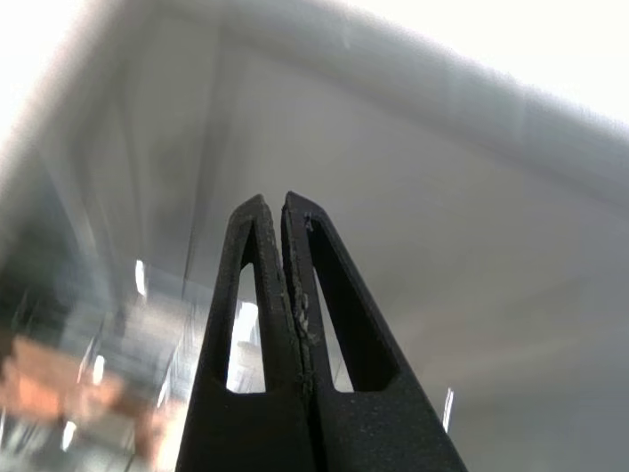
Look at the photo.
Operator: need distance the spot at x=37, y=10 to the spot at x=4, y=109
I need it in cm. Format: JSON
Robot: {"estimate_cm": 5.8}
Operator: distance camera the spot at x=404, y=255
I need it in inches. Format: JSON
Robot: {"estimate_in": 19.9}
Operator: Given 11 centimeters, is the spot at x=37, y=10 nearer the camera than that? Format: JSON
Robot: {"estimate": false}
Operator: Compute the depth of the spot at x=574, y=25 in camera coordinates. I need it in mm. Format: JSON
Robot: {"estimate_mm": 339}
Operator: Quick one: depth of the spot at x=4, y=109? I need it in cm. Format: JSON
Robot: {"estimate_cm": 23.2}
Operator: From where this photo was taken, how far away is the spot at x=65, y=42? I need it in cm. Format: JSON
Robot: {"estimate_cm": 25.3}
